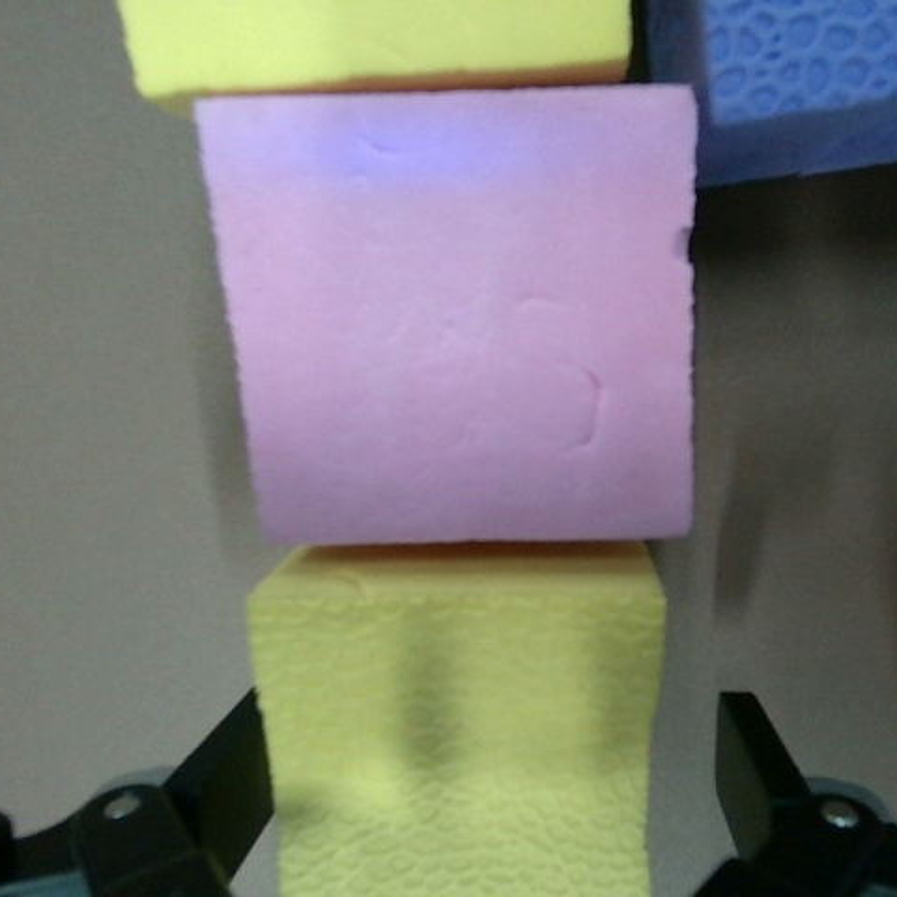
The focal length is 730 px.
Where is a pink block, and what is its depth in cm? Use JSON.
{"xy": [453, 318], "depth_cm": 9.6}
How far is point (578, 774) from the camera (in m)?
0.108
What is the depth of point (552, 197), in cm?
9.2
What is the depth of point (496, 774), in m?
0.108
